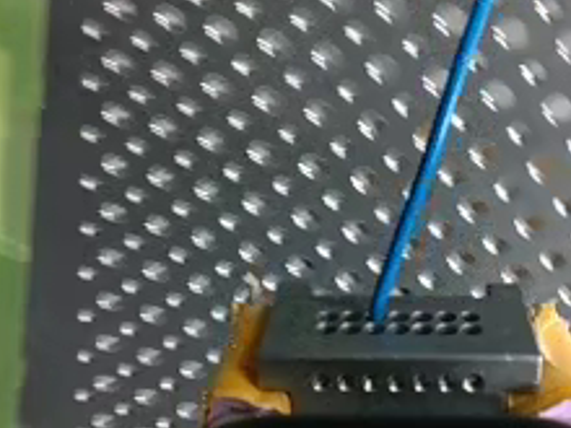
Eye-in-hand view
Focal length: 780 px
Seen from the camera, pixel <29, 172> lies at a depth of 13.2 inches.
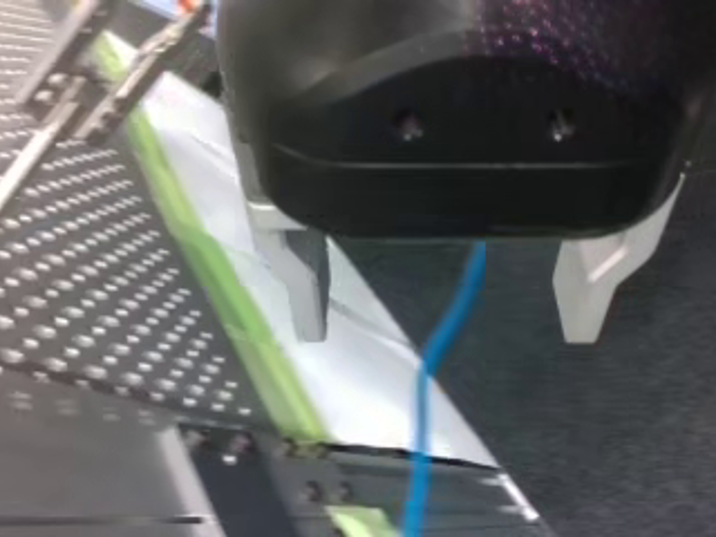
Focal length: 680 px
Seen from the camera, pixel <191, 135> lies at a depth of 29.5 inches.
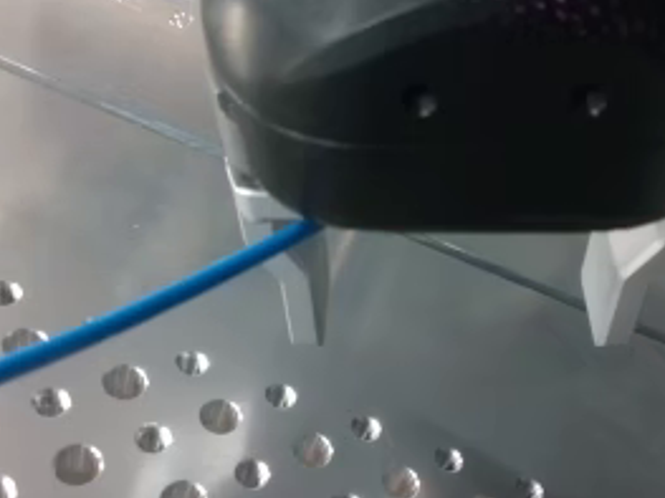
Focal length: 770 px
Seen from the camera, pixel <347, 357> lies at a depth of 7.1 inches.
